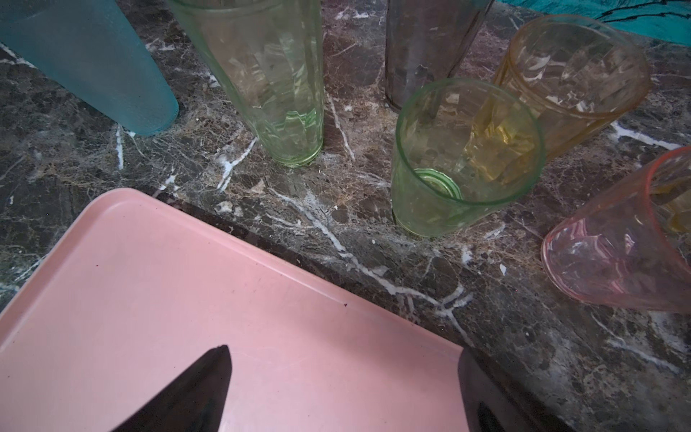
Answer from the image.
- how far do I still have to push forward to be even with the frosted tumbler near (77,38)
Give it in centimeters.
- Something like 15.2 centimetres.
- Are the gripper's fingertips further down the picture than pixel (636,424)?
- No.
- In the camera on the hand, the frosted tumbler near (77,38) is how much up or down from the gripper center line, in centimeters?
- Just 12.0 centimetres up.
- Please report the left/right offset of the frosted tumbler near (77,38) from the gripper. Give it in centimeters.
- Estimate: 18.7 centimetres left.
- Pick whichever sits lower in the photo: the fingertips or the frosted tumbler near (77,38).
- In the photo, the fingertips appear lower than the frosted tumbler near (77,38).
